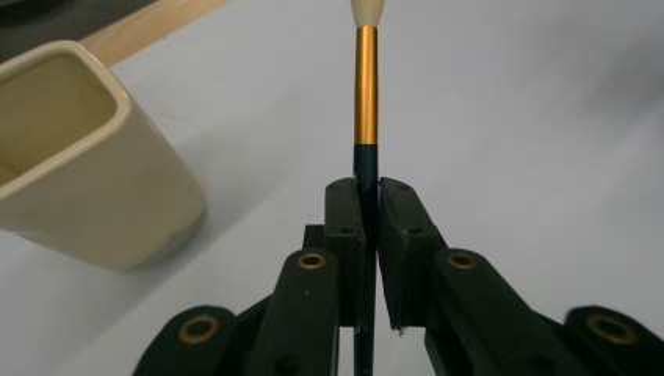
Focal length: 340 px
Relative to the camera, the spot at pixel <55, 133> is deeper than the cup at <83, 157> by 5.5 cm.
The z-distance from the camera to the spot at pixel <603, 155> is 25.8 cm.
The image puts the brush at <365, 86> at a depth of 9.3 cm.
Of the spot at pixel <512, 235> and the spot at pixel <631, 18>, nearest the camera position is the spot at pixel <512, 235>.
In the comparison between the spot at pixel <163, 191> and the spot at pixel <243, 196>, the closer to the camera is the spot at pixel <163, 191>.
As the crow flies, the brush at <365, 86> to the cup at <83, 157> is 13.3 cm.
